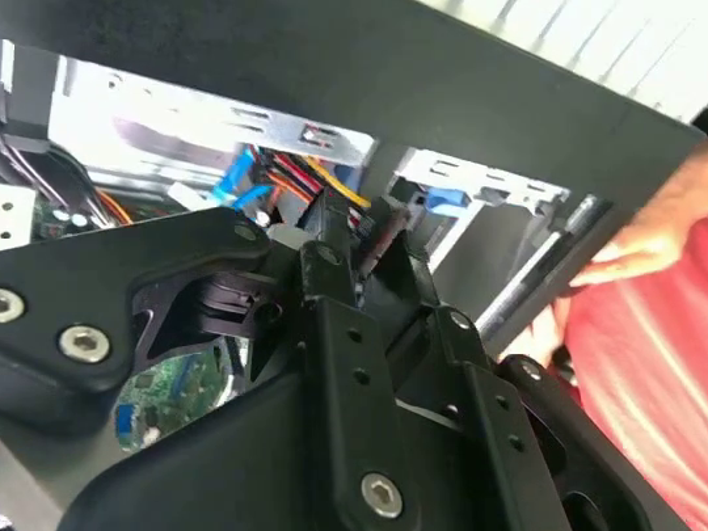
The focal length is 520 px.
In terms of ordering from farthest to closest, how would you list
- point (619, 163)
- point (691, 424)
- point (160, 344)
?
point (691, 424)
point (619, 163)
point (160, 344)

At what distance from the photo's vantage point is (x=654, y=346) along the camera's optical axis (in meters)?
0.65

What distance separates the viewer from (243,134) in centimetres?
13.9

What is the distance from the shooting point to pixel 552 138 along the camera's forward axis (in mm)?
175

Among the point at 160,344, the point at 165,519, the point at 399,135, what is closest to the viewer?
the point at 165,519

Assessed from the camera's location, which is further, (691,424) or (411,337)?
(691,424)

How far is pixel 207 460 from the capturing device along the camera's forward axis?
68 mm

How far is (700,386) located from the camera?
1.994 ft

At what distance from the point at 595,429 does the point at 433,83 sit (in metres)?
0.10

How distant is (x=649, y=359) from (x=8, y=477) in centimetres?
72.2

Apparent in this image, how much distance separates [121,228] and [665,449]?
0.72m

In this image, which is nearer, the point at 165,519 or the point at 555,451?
the point at 165,519

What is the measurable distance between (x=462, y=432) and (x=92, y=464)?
0.06 m

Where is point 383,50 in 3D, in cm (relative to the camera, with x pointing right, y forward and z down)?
(0.7, 13.1, -5.4)

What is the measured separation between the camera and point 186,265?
96mm

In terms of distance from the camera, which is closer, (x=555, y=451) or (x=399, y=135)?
(x=555, y=451)

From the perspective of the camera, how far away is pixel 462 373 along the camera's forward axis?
4.16 inches

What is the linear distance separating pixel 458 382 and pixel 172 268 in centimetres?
6.0

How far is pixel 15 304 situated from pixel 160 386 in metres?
0.42

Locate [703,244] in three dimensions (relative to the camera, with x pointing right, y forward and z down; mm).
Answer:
(420, 641, -25)

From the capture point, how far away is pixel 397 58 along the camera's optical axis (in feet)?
0.44

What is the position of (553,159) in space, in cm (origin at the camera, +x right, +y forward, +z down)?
(6.9, 18.3, -3.7)

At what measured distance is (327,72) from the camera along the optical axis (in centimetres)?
13.0
